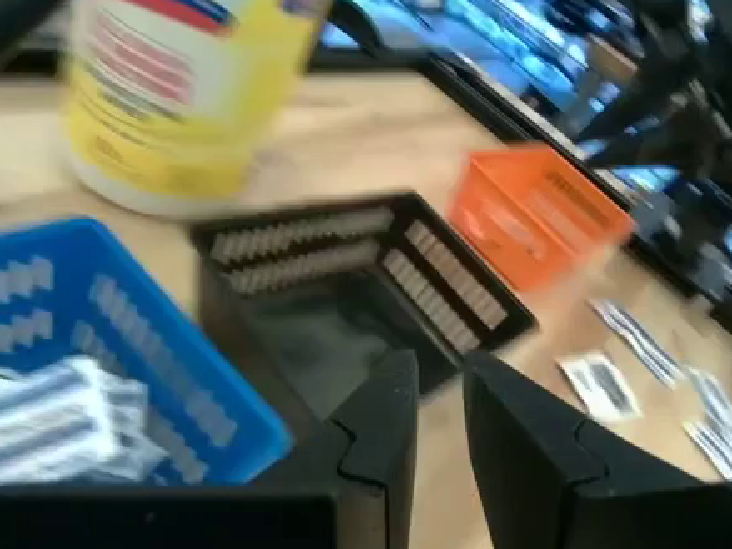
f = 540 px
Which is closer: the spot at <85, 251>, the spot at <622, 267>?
spot at <85, 251>

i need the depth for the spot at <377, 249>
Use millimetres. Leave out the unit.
342

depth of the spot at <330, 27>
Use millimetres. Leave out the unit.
612

